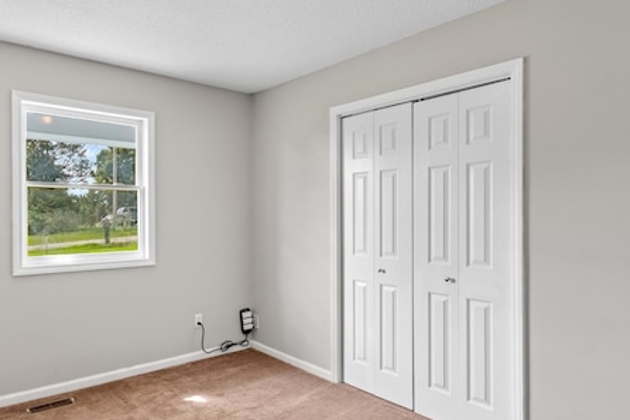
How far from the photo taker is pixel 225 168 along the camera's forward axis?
4.18 metres

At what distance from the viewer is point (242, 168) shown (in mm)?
4314

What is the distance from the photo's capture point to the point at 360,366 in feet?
11.1

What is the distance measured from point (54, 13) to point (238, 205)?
2.26 metres

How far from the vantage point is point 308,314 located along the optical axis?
3.79 metres

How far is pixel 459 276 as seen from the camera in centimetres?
284

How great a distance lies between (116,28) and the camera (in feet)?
9.02

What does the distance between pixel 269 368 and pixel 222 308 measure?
29.3 inches

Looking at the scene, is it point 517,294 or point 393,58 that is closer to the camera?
point 517,294

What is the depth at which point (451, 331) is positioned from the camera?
2871mm

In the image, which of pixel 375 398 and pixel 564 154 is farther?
pixel 375 398

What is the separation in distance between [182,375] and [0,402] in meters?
1.31

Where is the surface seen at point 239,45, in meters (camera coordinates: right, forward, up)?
(-0.55, 3.13, 1.17)

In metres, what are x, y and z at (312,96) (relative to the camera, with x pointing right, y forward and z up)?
(-0.03, 3.76, 0.95)

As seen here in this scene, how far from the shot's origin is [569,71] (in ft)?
7.94

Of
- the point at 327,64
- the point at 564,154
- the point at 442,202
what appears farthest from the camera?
the point at 327,64

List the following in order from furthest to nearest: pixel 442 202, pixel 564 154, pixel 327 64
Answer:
pixel 327 64 → pixel 442 202 → pixel 564 154

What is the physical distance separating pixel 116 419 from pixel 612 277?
9.66 ft

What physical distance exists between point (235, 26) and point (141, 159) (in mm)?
1512

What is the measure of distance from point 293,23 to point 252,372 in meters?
2.72

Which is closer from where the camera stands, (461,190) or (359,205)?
(461,190)

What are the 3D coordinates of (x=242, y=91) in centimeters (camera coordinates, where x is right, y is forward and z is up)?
(-72, 427, 115)

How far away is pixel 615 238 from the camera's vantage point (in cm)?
227
